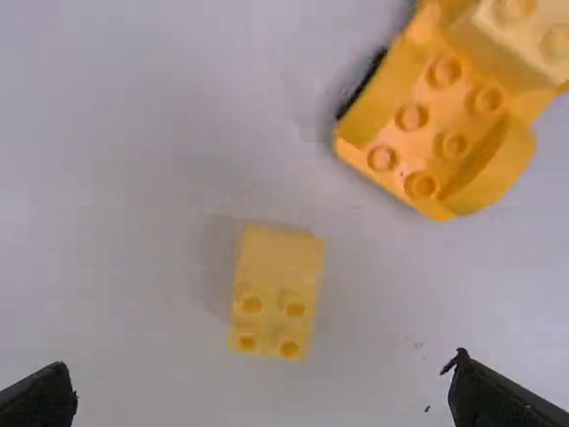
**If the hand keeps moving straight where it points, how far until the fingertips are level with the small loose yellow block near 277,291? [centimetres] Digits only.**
5.7

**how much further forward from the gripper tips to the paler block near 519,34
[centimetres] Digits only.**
5.4

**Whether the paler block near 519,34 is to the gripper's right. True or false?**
true

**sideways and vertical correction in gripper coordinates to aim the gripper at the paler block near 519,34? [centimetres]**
7.3 to the right, 7.8 up

